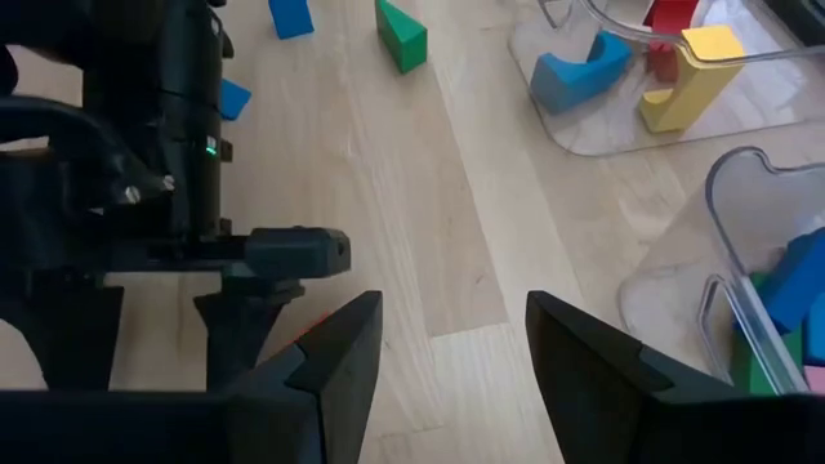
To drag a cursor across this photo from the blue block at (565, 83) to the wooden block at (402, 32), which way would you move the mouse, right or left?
Left.
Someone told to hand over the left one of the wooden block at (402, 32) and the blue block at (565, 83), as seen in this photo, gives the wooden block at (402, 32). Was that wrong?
No.
